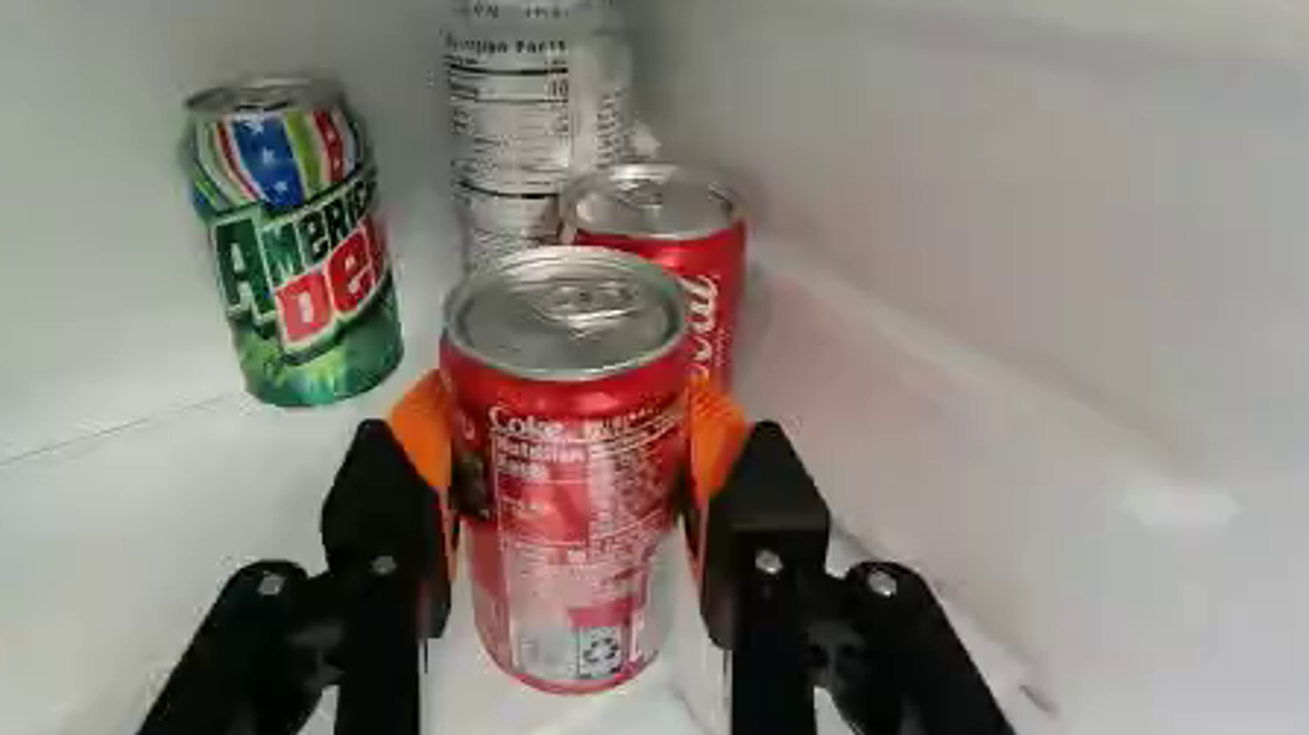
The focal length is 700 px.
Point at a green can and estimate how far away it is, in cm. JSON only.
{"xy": [297, 241], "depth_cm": 24.3}
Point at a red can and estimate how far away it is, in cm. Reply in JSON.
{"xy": [563, 534], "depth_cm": 13.5}
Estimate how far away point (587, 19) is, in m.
0.206
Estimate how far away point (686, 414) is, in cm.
13.8
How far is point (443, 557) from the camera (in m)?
0.135
